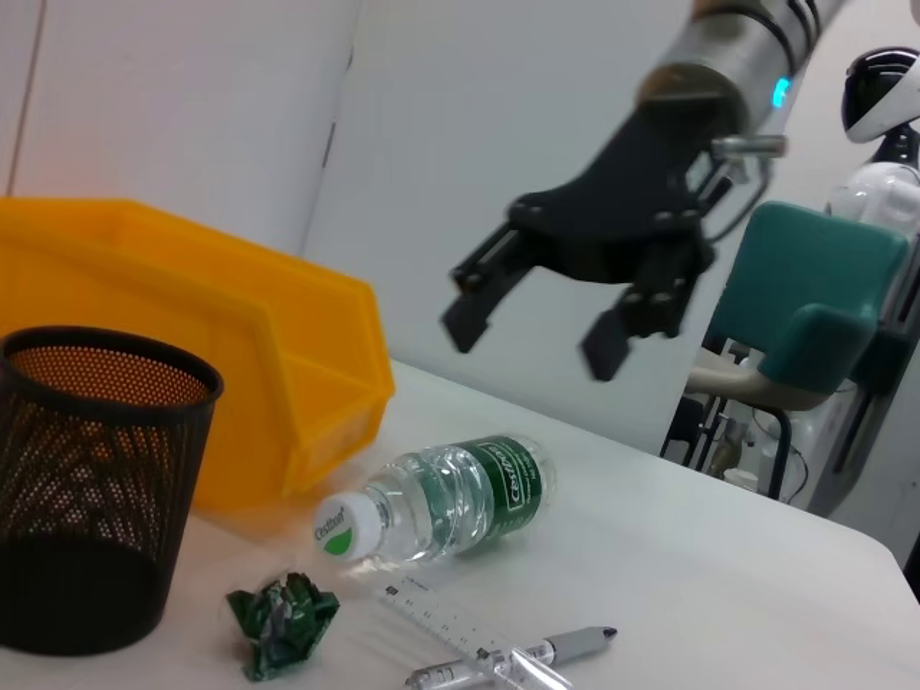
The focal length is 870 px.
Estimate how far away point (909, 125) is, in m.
1.947
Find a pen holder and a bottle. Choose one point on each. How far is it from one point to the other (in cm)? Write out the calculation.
Pen holder: at (86, 489), depth ≈ 31.9 cm
Bottle: at (440, 505), depth ≈ 46.0 cm
Offset in the image plane ≈ 13.0 cm
Depth offset = 46.0 − 31.9 = 14.1 cm
Straight-line distance = √(offset in the image plane² + depth offset²) = √(13.0² + 14.1²) = 19.2 cm
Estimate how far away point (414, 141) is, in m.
0.848
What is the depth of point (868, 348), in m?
1.953
